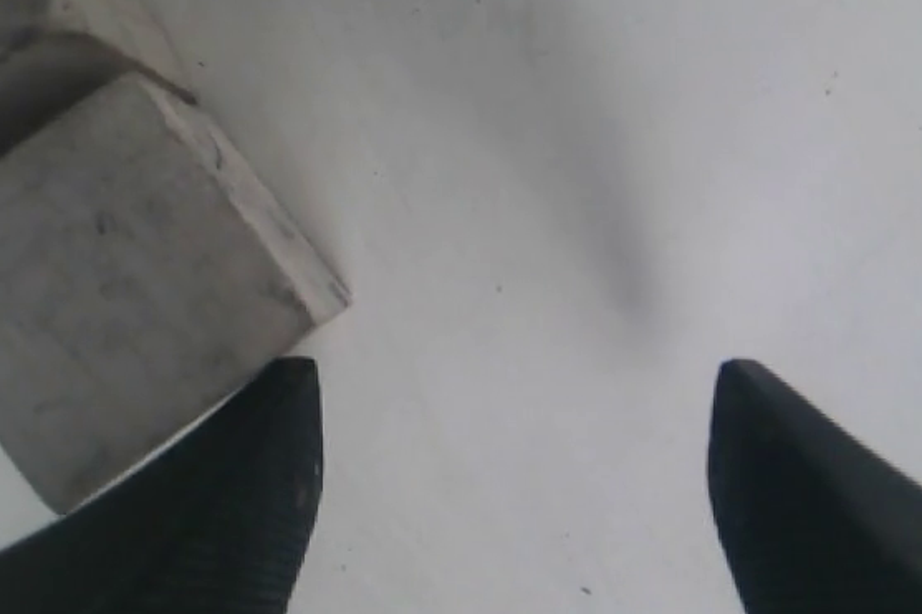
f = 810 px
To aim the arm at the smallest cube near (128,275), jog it 44 millimetres left and 30 millimetres up.
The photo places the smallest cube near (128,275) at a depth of 93 millimetres.
